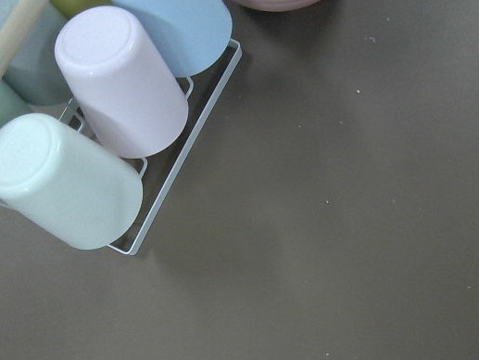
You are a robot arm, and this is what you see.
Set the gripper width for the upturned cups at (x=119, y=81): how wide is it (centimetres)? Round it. About 6 cm across.
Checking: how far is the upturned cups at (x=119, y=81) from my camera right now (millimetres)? About 271 mm from the camera.
